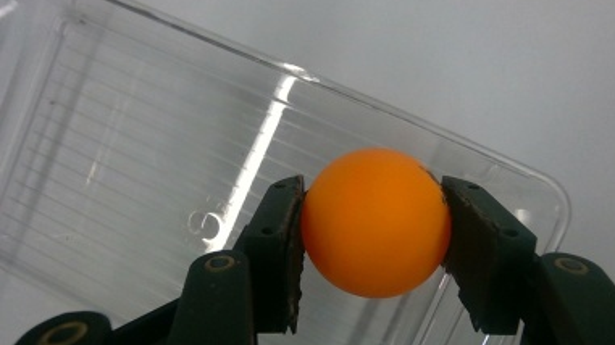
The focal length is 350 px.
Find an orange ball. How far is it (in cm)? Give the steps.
Position in the image: (376, 223)
Edge pixels: (327, 168), (425, 280)
Span in the image = √((425 - 327)² + (280 - 168)²) = 149 px
Actual span ≈ 3.5 cm
Depth = focal length · actual span / span in the image = 350 · 3.5 / 149 = 8.2 cm
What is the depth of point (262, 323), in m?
0.069
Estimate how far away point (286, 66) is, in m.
0.187
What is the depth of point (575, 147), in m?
0.170
